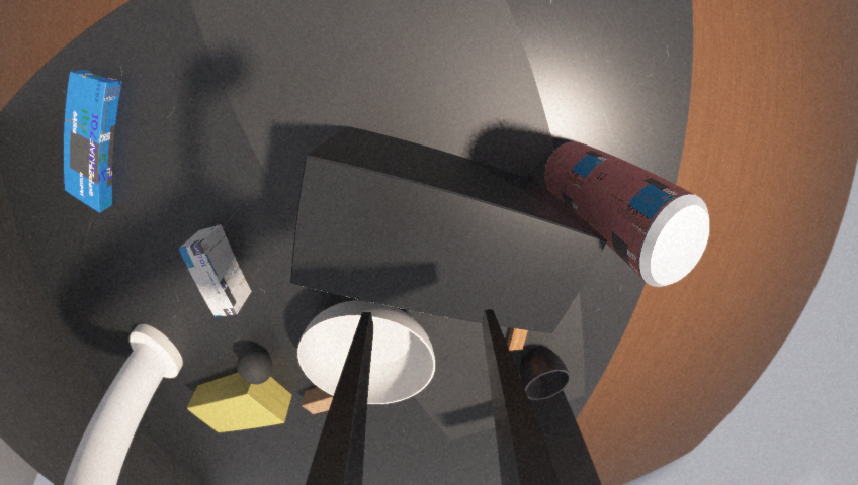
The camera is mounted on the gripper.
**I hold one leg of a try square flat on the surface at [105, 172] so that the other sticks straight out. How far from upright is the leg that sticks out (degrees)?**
about 90°

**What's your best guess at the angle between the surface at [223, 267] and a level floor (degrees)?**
about 90°

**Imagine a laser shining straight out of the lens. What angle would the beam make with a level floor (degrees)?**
about 62°

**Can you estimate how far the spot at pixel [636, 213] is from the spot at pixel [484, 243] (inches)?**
about 3 inches

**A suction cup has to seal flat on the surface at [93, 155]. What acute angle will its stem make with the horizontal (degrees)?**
about 88°

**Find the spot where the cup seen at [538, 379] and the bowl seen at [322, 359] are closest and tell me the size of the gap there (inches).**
about 4 inches

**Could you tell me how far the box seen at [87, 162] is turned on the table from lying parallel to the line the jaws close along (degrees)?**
about 63°

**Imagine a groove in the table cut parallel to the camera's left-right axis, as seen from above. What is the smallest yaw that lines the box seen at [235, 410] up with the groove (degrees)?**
about 26°

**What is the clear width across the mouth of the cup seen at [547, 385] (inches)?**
about 2 inches

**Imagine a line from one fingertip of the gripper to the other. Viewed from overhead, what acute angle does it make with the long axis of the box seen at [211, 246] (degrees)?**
about 82°

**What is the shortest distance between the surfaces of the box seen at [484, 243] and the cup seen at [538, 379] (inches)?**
about 5 inches

